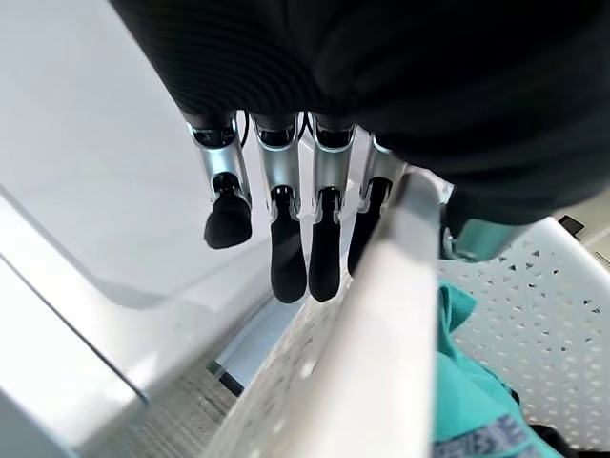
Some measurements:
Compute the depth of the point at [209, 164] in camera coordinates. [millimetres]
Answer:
Approximately 113mm.
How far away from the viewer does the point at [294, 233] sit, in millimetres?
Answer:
Approximately 134mm.
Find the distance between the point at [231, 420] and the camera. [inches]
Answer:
I'd say 4.2in.
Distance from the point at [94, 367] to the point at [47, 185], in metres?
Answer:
roughly 0.083m
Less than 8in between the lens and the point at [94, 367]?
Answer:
Yes
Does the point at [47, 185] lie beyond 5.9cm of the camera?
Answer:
Yes
